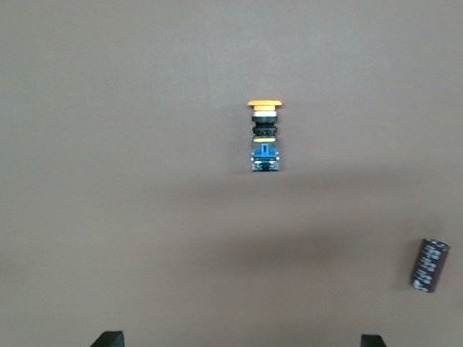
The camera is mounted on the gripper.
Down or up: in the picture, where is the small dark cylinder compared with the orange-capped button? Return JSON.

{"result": "down"}

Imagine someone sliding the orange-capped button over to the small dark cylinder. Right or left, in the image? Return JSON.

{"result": "right"}

